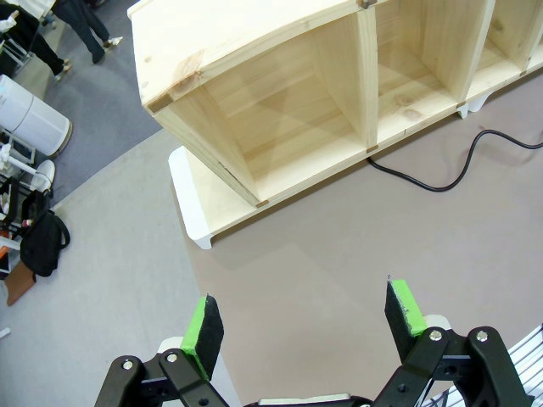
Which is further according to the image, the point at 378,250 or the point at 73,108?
the point at 73,108

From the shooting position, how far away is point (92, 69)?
7.609 feet

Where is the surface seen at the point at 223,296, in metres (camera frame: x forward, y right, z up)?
(0.515, -0.083, -0.153)

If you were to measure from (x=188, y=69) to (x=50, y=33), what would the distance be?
519.3 cm

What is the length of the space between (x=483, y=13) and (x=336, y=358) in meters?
0.526

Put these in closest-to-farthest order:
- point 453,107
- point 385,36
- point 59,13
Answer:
point 453,107 < point 385,36 < point 59,13

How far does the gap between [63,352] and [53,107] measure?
224.2 centimetres

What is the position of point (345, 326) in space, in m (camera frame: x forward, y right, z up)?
(0.445, 0.115, -0.185)

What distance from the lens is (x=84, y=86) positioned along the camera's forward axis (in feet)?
7.430

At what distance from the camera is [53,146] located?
1.987 metres

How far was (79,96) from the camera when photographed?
224.0cm

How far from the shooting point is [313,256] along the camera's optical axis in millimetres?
492

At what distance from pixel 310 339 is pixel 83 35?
9.453 ft

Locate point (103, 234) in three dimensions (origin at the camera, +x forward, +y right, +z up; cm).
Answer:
(166.3, -100.9, -15.9)

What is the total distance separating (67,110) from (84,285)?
64.53 inches

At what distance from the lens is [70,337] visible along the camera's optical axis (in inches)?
60.56

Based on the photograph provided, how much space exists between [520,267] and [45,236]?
2.329 metres

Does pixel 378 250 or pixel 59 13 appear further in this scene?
pixel 59 13

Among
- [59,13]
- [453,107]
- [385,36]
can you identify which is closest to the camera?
[453,107]

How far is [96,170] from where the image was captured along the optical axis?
185.9cm

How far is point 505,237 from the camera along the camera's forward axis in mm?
404

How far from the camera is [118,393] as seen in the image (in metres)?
0.070
